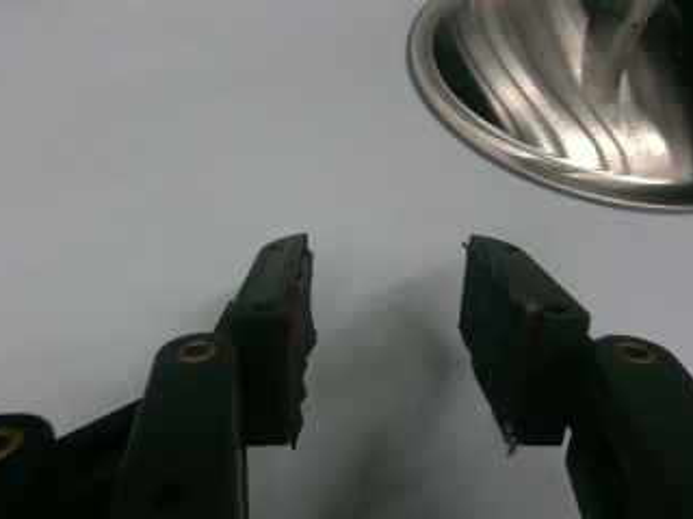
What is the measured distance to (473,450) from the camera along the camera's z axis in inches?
3.96

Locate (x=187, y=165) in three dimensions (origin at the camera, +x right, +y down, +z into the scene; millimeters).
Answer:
(-51, -30, 149)

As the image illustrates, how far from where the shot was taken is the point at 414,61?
173 millimetres

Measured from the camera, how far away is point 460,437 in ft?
0.34

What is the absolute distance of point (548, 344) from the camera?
0.221 ft

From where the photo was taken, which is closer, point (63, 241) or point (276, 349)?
point (276, 349)

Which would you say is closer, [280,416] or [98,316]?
[280,416]

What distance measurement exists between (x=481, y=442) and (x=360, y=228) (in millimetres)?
64

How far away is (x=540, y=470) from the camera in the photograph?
0.323 ft

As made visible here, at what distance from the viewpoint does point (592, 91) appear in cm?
16.0

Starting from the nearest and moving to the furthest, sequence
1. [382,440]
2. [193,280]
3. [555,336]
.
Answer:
[555,336] → [382,440] → [193,280]

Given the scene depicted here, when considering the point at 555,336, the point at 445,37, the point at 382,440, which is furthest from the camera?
the point at 445,37

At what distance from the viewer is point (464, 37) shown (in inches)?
7.05

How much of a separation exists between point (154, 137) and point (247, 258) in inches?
2.42

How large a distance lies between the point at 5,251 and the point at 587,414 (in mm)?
147

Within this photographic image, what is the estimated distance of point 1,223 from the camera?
0.14 metres

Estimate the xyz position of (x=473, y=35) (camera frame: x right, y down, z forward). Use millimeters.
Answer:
(49, -86, 180)

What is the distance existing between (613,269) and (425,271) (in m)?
0.05

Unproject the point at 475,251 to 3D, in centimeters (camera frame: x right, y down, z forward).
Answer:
(2.4, -0.1, 8.9)

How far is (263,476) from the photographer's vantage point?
98 mm

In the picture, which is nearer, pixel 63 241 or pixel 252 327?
pixel 252 327

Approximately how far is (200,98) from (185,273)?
0.245ft

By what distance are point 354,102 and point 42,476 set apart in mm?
144
